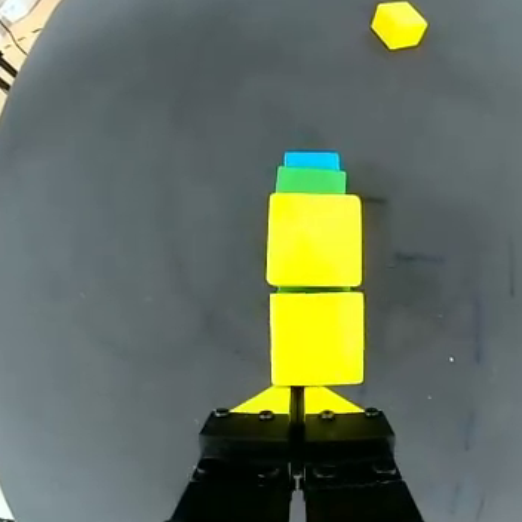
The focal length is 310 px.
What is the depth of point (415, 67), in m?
0.20
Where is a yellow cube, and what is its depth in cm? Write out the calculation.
Pixel: (318, 329)
Endpoints: (272, 339), (364, 339)
Apparent span = 364 - 272 = 92 px
Real span ~ 2.7 cm
Depth = focal length * real span / apparent span = 310 * 2.7 / 92 = 9.1 cm
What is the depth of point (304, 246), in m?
0.10
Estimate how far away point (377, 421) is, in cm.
7.9
